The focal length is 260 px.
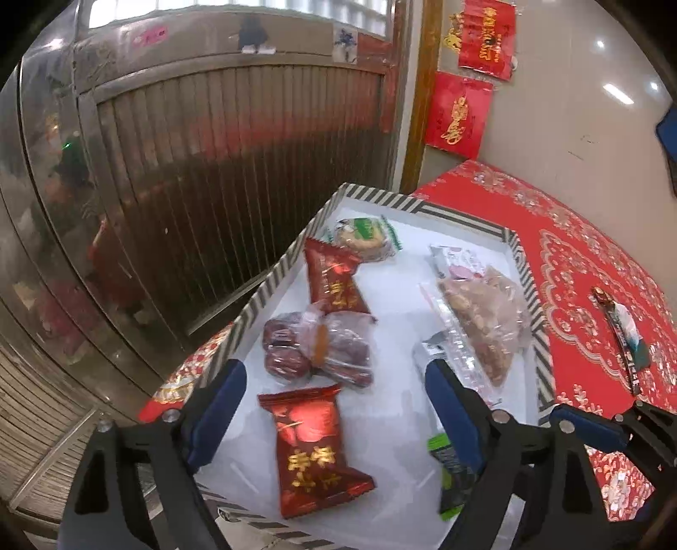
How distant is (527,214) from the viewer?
1.282 feet

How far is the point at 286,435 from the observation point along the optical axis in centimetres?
12.1

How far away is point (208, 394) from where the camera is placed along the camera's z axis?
8.2cm

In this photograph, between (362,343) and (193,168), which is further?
(193,168)

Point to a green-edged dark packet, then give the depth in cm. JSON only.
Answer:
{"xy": [451, 474], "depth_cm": 11.0}

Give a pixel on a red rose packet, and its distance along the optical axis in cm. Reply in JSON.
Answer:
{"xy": [313, 449], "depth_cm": 11.4}

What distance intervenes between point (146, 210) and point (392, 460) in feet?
1.230

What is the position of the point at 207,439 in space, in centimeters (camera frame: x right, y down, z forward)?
(-4.2, 4.9, 6.8)

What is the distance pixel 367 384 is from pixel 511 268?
0.737 feet

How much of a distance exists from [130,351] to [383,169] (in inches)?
30.66

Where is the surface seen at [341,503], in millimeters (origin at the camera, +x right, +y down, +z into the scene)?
(4, 113, 104)

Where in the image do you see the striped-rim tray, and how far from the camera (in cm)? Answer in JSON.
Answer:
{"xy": [270, 279], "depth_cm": 18.6}

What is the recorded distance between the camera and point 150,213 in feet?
0.889

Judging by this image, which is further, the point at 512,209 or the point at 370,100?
the point at 370,100

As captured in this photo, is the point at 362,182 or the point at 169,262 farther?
the point at 362,182

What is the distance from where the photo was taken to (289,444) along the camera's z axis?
118 mm

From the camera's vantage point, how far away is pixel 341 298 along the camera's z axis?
188 millimetres

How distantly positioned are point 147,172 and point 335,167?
406 millimetres

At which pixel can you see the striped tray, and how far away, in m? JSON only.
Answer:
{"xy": [527, 275], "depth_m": 0.209}

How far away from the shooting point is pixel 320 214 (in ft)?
0.815

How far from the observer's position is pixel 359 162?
0.600 m
